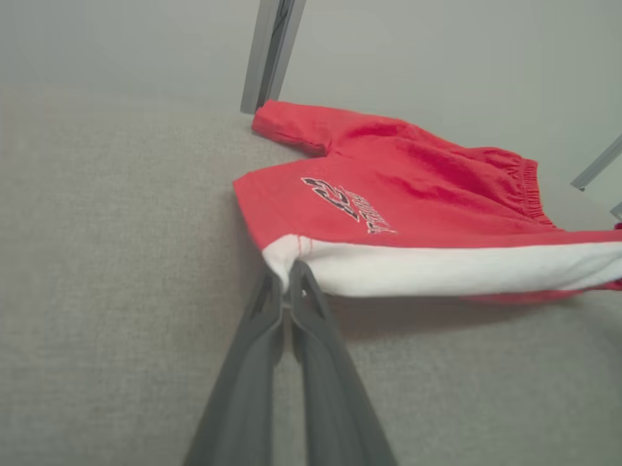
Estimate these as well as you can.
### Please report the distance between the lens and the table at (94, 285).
The estimated depth of the table at (94, 285) from the camera is 0.15 meters.

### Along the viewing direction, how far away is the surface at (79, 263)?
The camera is separated from the surface at (79, 263) by 0.16 meters.

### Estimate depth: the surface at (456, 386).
From where the picture was taken, the surface at (456, 386) is about 0.18 meters away.

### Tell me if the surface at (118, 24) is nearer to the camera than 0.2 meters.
no

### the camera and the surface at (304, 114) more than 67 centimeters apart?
no

